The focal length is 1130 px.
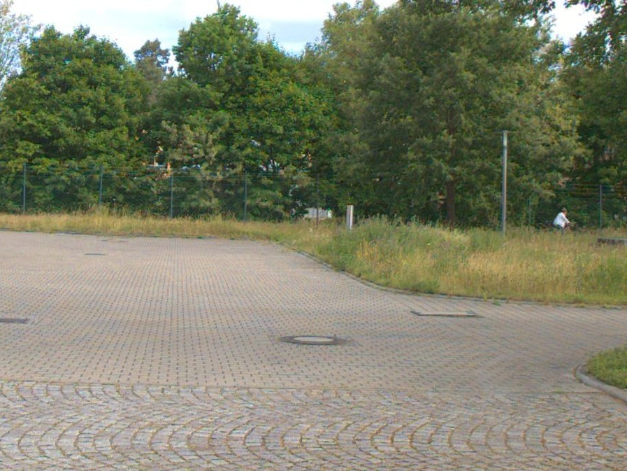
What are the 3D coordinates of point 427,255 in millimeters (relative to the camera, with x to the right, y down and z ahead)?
(2159, 355, 21964)

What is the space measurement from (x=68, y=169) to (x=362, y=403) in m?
49.2

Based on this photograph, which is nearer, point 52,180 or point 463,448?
point 463,448

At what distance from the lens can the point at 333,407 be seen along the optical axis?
27.5ft

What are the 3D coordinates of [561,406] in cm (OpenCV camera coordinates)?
(186, 122, 882)

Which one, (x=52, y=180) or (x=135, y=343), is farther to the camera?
(x=52, y=180)

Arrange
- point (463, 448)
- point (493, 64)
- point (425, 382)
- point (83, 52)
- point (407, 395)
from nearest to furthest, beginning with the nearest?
point (463, 448), point (407, 395), point (425, 382), point (493, 64), point (83, 52)

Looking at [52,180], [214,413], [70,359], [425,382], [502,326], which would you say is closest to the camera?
[214,413]

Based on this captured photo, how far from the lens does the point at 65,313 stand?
15.3 m

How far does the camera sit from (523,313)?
16.6 m

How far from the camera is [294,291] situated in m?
19.2

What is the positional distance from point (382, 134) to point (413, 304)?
26.8 meters

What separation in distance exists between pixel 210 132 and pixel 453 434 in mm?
50655

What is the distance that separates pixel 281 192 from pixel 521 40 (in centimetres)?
2121

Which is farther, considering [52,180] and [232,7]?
[232,7]

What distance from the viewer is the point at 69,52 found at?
60.3 meters

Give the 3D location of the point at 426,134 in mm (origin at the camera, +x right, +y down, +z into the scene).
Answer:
(4365, -3731, 44365)

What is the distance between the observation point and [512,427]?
311 inches

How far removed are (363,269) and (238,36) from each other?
40208 millimetres

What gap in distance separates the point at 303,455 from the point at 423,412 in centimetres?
170

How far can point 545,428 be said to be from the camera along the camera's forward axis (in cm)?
791

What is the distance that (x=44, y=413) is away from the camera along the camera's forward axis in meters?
7.69

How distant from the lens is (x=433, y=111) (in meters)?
42.9
